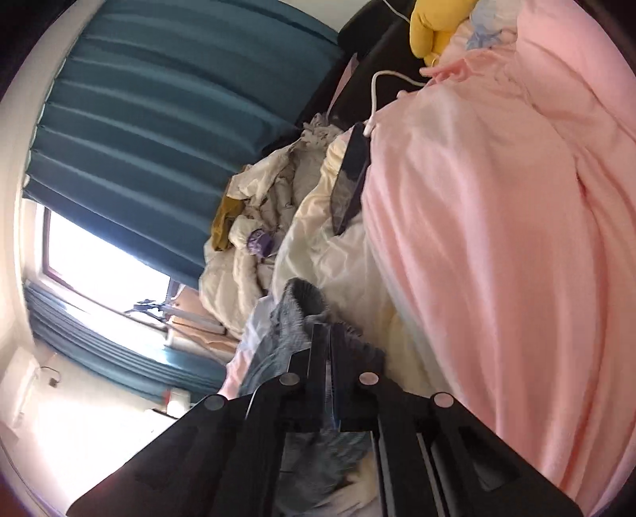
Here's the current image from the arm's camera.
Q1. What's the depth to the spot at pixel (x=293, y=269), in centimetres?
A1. About 36.3 cm.

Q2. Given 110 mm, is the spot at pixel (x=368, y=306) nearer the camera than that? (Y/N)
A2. N.

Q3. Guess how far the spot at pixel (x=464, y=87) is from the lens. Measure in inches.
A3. The spot at pixel (x=464, y=87) sits about 5.0 in away.

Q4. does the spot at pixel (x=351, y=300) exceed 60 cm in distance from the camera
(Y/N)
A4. N.

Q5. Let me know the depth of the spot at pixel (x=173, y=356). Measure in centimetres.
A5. Its depth is about 149.8 cm.

